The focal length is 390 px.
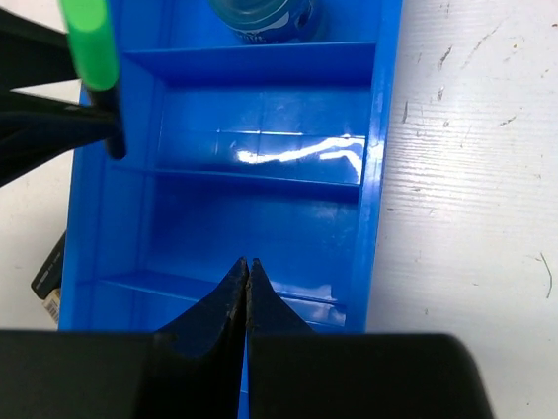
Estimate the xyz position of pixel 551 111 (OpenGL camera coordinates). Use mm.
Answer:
(172, 62, -250)

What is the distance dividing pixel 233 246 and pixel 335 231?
8.1 centimetres

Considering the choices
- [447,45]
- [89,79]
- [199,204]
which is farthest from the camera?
[199,204]

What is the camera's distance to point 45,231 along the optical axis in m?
0.366

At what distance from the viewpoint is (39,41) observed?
0.158 meters

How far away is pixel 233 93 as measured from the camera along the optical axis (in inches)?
12.21

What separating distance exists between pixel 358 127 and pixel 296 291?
4.98 inches

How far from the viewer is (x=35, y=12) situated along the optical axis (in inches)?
14.96

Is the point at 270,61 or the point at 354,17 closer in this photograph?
the point at 270,61

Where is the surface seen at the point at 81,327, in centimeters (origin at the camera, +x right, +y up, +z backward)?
(-13.7, -8.2, -25.8)

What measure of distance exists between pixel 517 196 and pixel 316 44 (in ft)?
0.524

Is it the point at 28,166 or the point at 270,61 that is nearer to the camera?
the point at 28,166

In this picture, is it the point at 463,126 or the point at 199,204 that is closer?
the point at 463,126

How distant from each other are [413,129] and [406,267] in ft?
0.313

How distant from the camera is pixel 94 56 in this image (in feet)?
0.457

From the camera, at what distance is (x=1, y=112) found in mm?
140

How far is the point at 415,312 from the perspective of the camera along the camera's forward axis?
267 mm

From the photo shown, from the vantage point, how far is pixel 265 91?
0.303 meters

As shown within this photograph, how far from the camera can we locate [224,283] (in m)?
0.116

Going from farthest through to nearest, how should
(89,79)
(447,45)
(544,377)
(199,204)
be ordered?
(199,204) > (447,45) > (544,377) > (89,79)

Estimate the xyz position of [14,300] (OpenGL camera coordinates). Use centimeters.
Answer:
(-26.8, -9.2, -37.5)

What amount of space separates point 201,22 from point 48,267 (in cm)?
25.8
